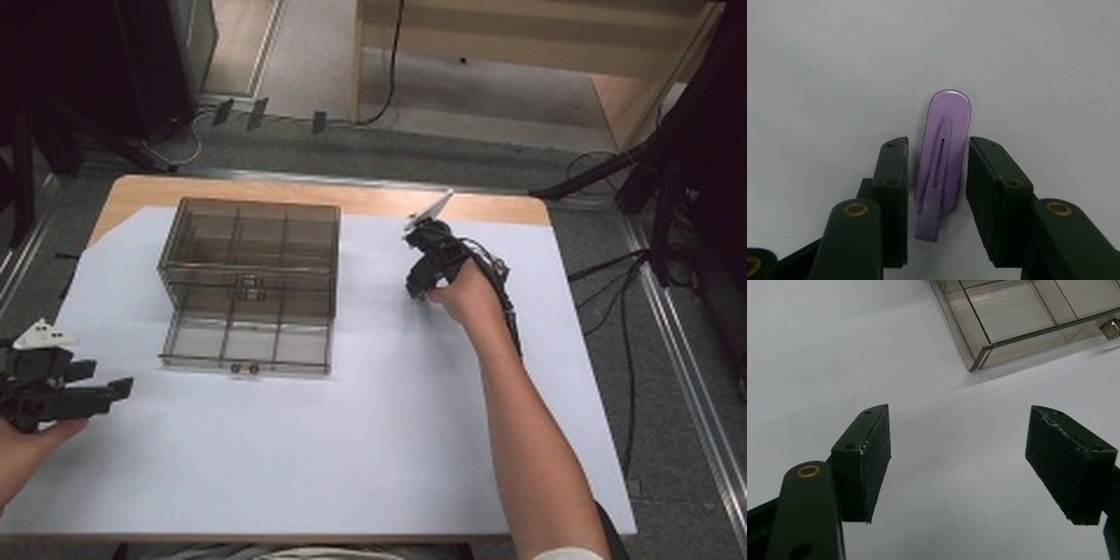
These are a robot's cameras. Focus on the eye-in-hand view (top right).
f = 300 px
the purple clip at (942, 165) observed depth - 10 cm
the surface at (1013, 6) camera range - 11 cm
the surface at (1090, 2) camera range - 11 cm
the surface at (816, 170) observed depth - 11 cm
excess range of the surface at (791, 0) relative to the surface at (1004, 177) - 4 cm
